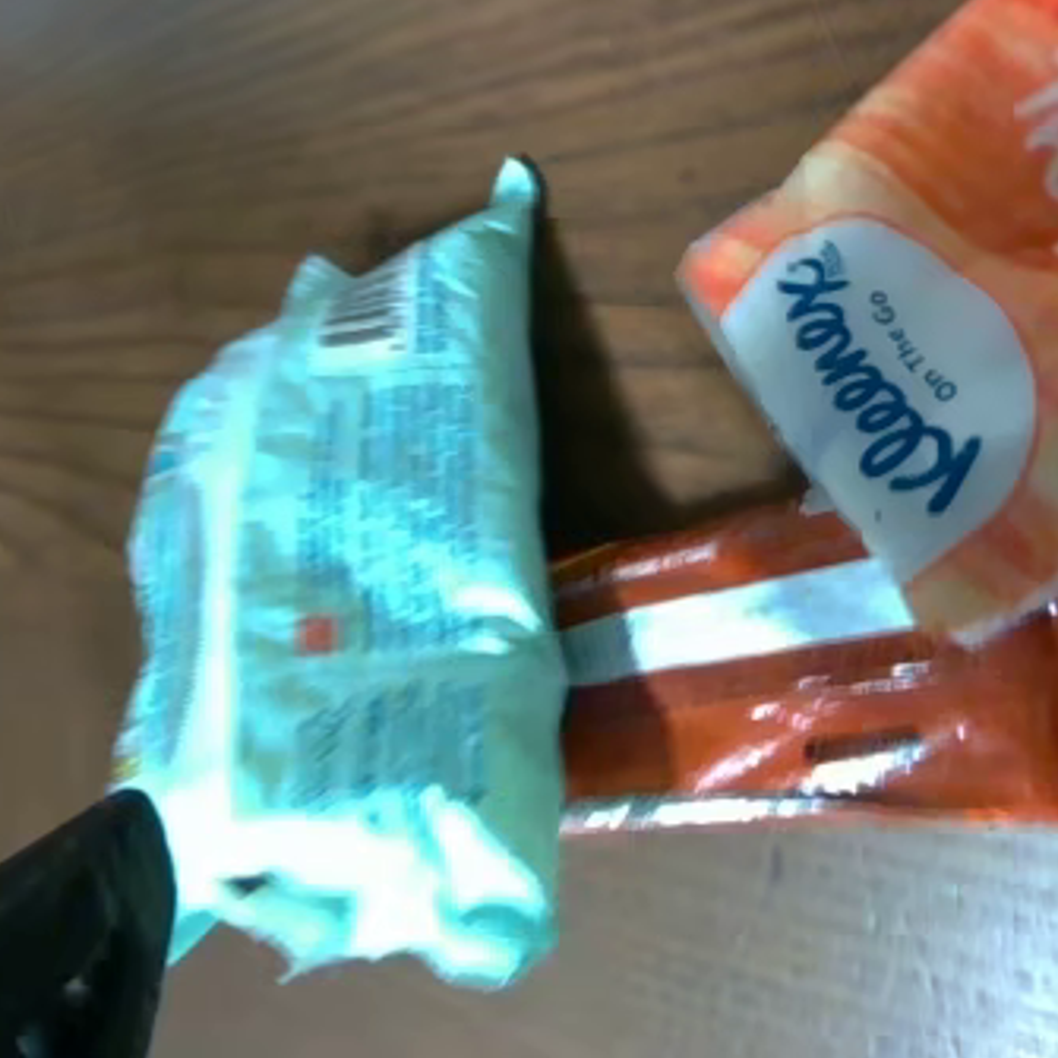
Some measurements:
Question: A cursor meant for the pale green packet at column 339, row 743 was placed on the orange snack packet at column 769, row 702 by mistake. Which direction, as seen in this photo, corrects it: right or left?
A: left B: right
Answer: A

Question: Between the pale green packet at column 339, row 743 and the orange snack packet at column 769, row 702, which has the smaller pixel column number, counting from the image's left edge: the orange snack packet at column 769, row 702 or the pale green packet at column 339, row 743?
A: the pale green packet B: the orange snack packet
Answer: A

